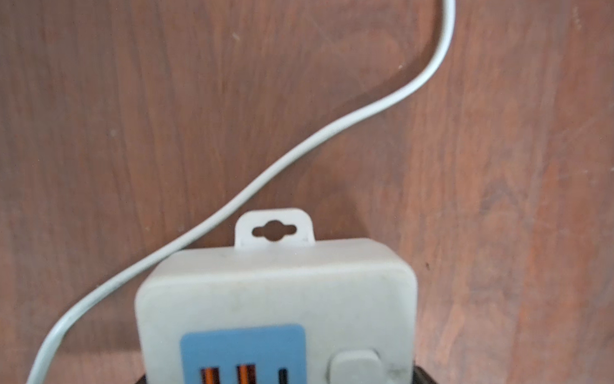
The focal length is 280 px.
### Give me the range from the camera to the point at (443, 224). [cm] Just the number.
10.9

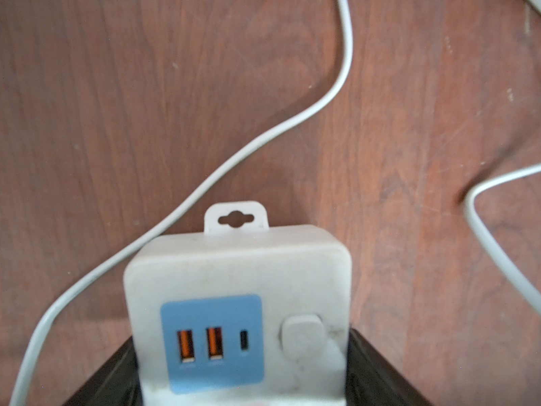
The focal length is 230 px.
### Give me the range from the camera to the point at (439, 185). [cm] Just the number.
12.0

